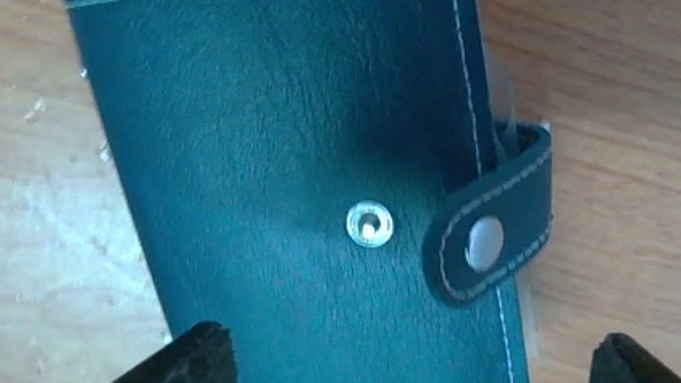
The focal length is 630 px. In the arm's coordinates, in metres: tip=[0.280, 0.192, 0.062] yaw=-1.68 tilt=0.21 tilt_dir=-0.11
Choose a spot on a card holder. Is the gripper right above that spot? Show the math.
Card holder: at (330, 206)
Spot straight below the gripper: (419, 279)
Offset right in the picture ≈ -0.016 m
Offset up in the picture ≈ 0.015 m
Picture right, in the arm's axes = (cos(yaw), sin(yaw)) = (cos(-1.68), sin(-1.68)) = (-0.109, -0.994)
Picture up, in the arm's axes = (-sin(yaw), cos(yaw)) = (0.994, -0.109)
Move = offset right × picture right + offset up × picture up = -0.016 × (-0.109, -0.994) + 0.015 × (0.994, -0.109) = (0.017, 0.014) m
Target = tip + move = (0.280, 0.192) + (0.017, 0.014) = (0.297, 0.206) m
Length of the move = √(0.017² + 0.014²) = 0.022 m
Lined up (within 0.02 m)? 0.022 ≥ 0.02, so no
